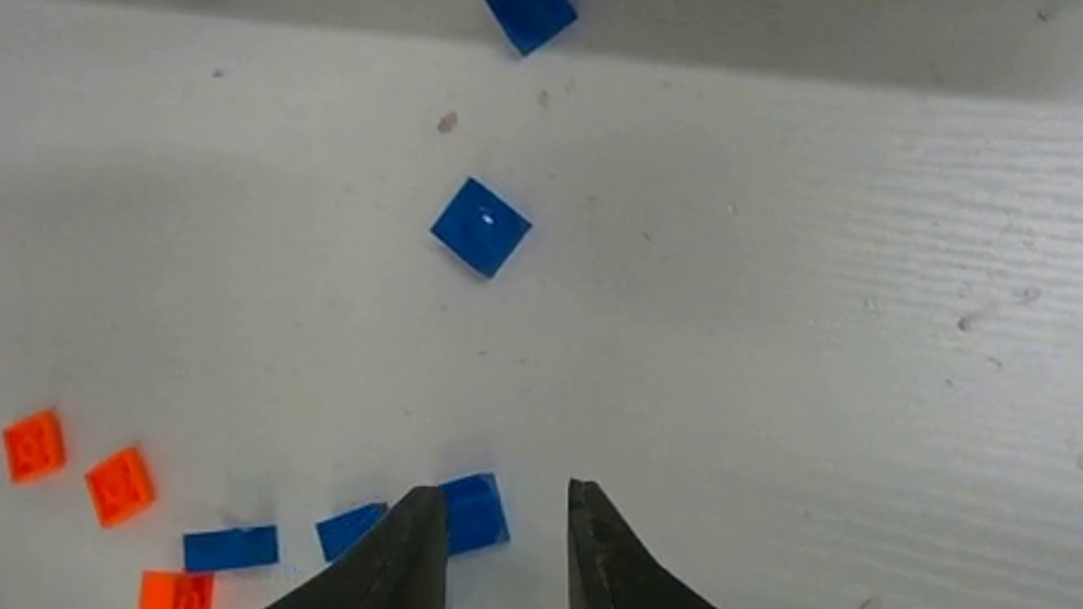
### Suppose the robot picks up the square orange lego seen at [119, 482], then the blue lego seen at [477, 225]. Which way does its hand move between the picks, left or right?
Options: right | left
right

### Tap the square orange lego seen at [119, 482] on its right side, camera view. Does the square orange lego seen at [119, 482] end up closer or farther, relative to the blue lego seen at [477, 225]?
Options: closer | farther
farther

